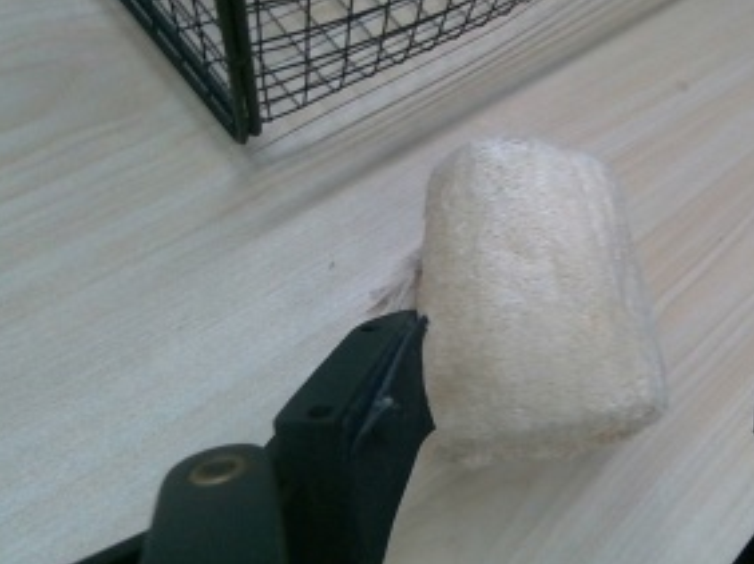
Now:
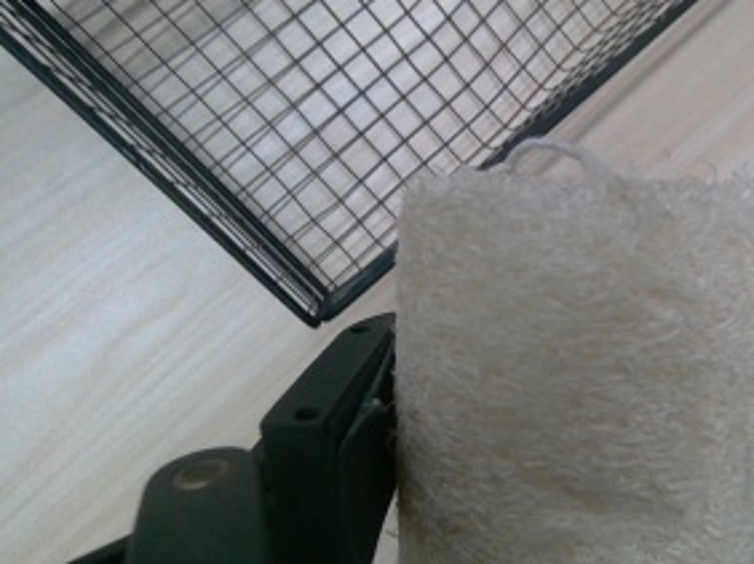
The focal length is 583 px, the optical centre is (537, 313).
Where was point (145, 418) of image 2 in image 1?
out of view
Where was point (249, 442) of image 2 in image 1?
[90, 335]
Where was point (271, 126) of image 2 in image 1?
out of view
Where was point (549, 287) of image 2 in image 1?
moved
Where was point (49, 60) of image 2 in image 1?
out of view
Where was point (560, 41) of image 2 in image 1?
out of view
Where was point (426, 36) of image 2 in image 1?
out of view
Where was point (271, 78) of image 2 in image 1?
out of view
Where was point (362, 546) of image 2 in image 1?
on the gripper
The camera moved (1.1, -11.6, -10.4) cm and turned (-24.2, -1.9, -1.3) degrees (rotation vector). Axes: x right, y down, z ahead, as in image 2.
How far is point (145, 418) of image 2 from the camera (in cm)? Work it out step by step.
Same point in image 1: out of view, so can't triangulate
Depth by eye ~ 23.5 cm
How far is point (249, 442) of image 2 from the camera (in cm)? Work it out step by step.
Same point in image 1: (90, 335)
Lens distortion: small
Without the rotation = (90, 335) rotated by (24.2, 1.9, 1.3) degrees = (88, 69)
Shift in y = 69 - 442 = -373 px
Pixels from centre = 69 - 313 = -244 px
Depth = (focal length * move down - pixels from centre * move ahead) / shift = (583 * (-11.6) - (-244) * (-10.4)) / (-373) = (-6762.8 - 2537.6) / (-373) = -9300.4 / (-373) = 24.9 cm
